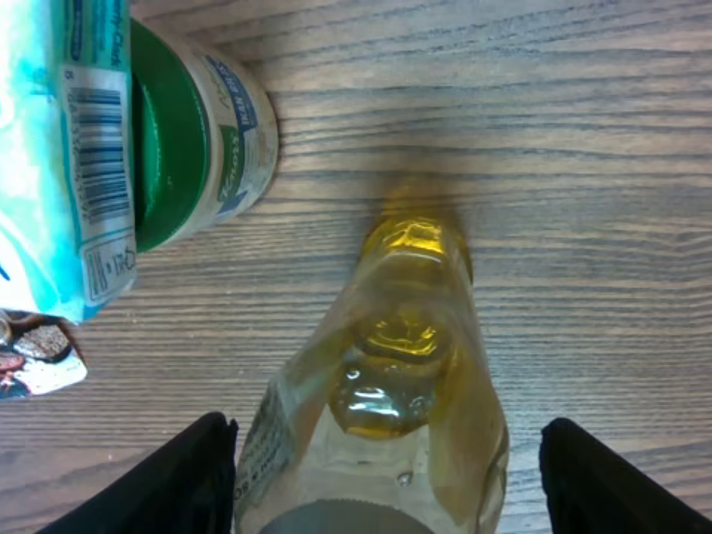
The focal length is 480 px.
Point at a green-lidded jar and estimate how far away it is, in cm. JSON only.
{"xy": [205, 120], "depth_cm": 12.6}
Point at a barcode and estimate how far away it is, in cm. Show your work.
Location: (100, 110)
Edge pixels: (96, 89), (104, 220)
Apparent size = sqrt((104 - 96)^2 + (220 - 89)^2) = 131 px
Real size: about 2.5 cm
Depth = focal length * real size / apparent size = 480 * 2.5 / 131 = 9.2 cm
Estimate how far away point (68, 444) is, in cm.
23.4
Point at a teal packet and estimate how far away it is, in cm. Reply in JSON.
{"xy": [30, 74], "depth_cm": 7.8}
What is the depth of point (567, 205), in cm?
18.5
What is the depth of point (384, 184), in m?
0.19
